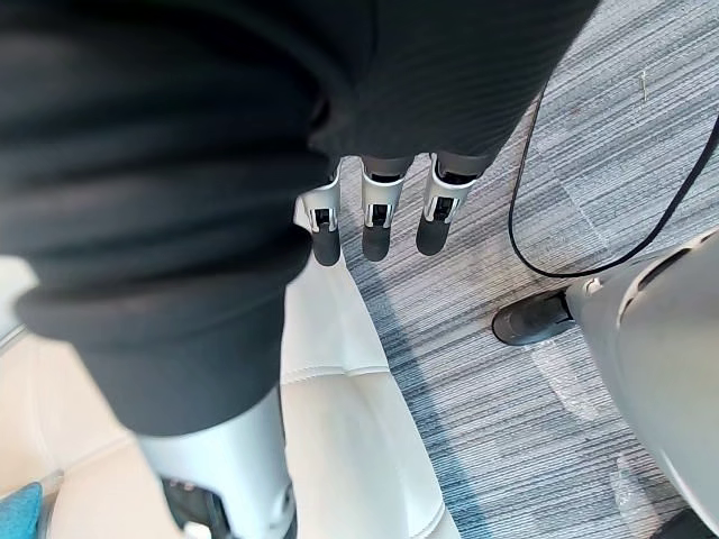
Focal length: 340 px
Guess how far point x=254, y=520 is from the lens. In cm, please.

about 6.8 centimetres

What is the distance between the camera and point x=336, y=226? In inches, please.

about 6.4 inches

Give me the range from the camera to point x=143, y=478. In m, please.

about 0.286 metres

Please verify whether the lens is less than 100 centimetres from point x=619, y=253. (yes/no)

yes

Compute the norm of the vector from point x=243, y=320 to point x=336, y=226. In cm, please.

about 11.2 centimetres

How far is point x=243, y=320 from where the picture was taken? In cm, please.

about 5.7 centimetres

